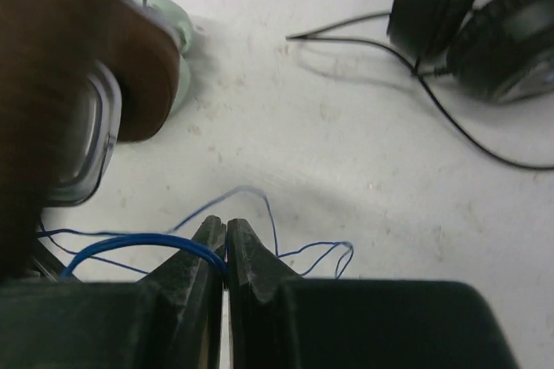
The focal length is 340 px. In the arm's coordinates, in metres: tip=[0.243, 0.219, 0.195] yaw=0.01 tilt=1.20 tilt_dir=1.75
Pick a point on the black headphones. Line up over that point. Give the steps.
Black headphones: at (505, 59)
Where the gripper would land: (307, 254)
Gap right in the picture ≈ 0.153 m
Gap up in the picture ≈ 0.116 m
Picture right, in the arm's axes = (cos(yaw), sin(yaw)) = (cos(0.01), sin(0.01)) = (1.000, 0.010)
Picture up, in the arm's axes = (-sin(yaw), cos(yaw)) = (-0.010, 1.000)
Move = gap right × picture right + gap up × picture up = 0.153 × (1.000, 0.010) + 0.116 × (-0.010, 1.000) = (0.152, 0.118) m
Target = tip + move = (0.243, 0.219) + (0.152, 0.118) = (0.395, 0.337) m
Distance to move = √(0.152² + 0.118²) = 0.192 m
Lined up already (within 0.02 m)? 0.192 ≥ 0.02, so no
